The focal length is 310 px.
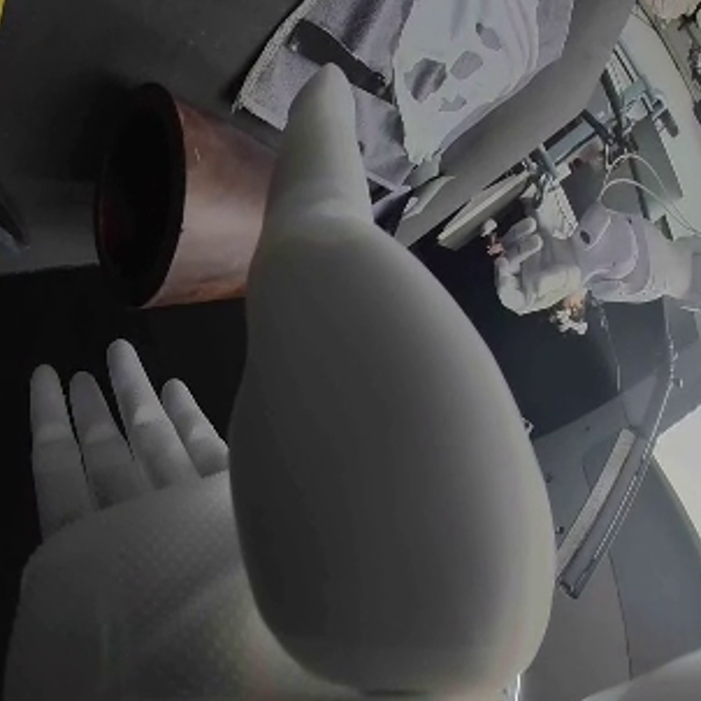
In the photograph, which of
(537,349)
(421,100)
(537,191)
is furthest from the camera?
(537,349)

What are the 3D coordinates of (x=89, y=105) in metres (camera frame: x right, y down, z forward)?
(-0.118, -0.094, 0.093)

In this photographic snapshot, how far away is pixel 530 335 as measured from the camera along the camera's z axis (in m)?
2.535

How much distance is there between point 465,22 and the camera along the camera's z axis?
179 millimetres

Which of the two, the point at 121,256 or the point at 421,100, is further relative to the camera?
the point at 421,100

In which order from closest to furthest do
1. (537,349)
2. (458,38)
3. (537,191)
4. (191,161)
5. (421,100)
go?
(191,161) → (458,38) → (421,100) → (537,191) → (537,349)

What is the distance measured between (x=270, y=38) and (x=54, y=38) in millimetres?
107

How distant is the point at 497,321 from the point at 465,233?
3.381 ft

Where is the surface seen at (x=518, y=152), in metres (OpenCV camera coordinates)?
(0.383, -0.328, 0.594)

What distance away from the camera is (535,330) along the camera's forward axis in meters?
2.499

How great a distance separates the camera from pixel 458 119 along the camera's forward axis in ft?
1.073

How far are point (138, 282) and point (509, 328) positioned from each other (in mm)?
2912

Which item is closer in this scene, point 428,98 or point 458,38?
point 458,38

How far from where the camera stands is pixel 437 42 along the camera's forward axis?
0.189 meters

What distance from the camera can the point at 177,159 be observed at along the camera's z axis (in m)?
0.094

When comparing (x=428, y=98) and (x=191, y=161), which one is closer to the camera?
(x=191, y=161)

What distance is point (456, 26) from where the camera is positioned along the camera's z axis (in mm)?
181

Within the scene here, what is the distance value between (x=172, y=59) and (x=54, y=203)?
0.331 feet

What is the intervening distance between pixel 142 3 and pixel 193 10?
0.079ft

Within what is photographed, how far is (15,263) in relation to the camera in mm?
122

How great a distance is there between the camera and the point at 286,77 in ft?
0.503

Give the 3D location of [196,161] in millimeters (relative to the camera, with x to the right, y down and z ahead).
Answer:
(-55, -56, 96)

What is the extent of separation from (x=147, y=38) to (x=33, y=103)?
0.058m
